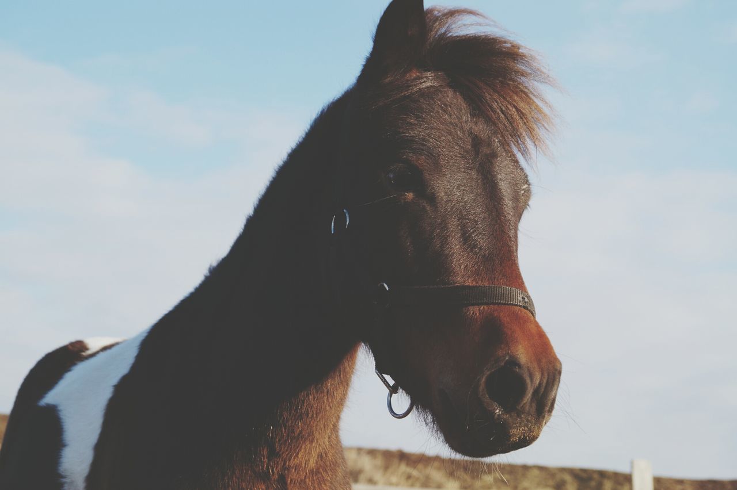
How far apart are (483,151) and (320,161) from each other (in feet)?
2.34

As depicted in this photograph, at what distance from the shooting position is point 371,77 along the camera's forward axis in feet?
8.74

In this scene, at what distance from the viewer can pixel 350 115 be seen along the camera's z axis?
8.58 ft

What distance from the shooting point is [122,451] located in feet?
8.83

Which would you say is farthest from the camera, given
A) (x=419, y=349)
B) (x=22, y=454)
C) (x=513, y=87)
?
(x=22, y=454)

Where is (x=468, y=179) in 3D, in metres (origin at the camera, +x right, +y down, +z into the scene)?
(0.35, -0.23, 2.29)

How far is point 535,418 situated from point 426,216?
29.2 inches

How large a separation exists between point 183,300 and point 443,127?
1505 millimetres

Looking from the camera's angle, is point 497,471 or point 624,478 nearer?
point 497,471

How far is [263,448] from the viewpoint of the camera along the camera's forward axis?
246cm

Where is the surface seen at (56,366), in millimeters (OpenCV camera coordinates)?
(-1944, 754, 4094)

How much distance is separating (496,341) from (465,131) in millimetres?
826

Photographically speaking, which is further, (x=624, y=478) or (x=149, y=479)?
(x=624, y=478)

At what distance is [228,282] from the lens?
277cm

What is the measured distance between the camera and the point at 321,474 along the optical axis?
2588 millimetres

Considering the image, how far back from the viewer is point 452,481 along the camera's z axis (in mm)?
5820

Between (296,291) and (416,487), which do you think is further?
(416,487)

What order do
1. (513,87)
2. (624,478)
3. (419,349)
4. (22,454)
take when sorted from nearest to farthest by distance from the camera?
(419,349) → (513,87) → (22,454) → (624,478)

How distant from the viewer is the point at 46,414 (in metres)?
3.29

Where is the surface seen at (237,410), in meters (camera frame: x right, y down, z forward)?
(-0.50, 0.63, 2.49)

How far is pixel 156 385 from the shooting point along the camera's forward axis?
8.98ft

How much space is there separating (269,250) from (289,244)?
0.09 m

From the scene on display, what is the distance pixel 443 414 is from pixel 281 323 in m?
0.74
